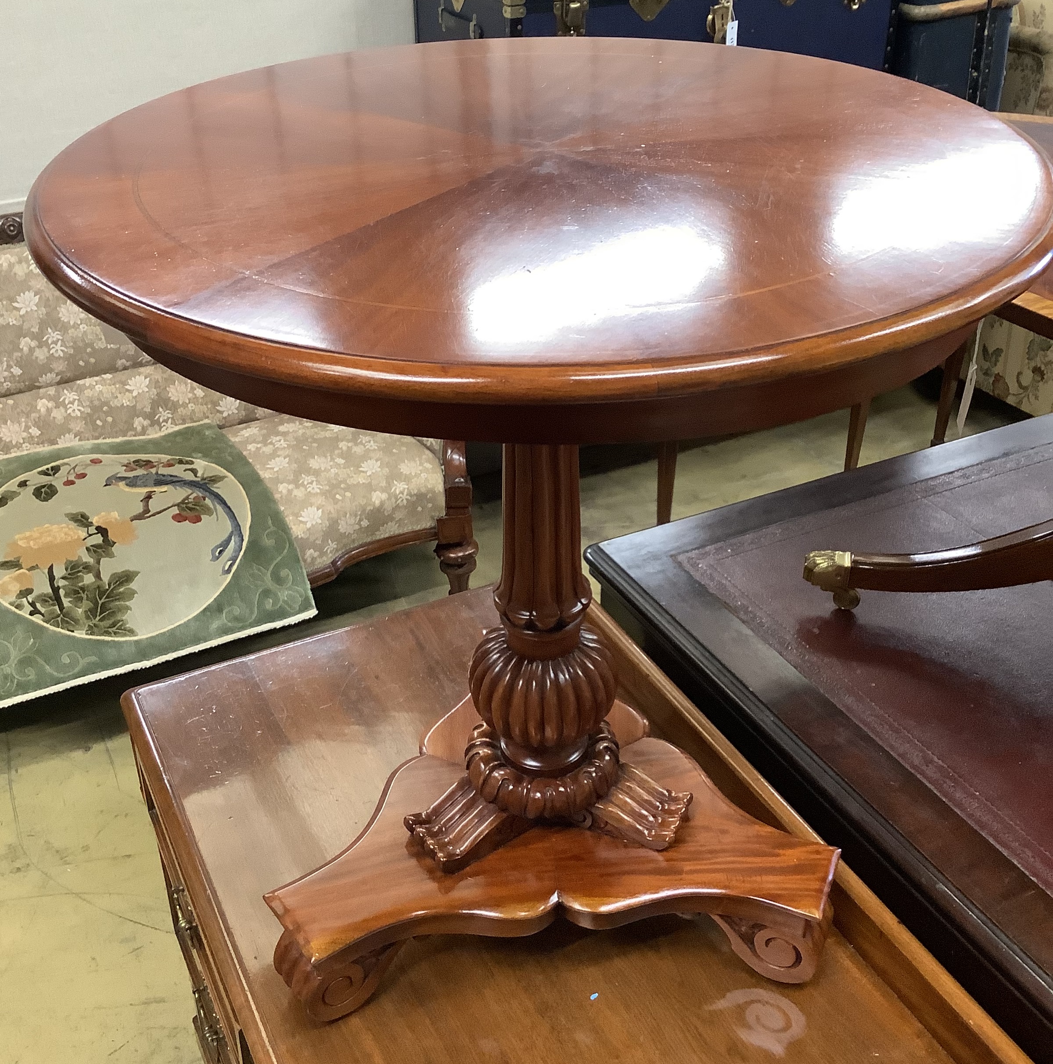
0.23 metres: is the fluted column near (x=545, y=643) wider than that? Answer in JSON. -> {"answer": false}
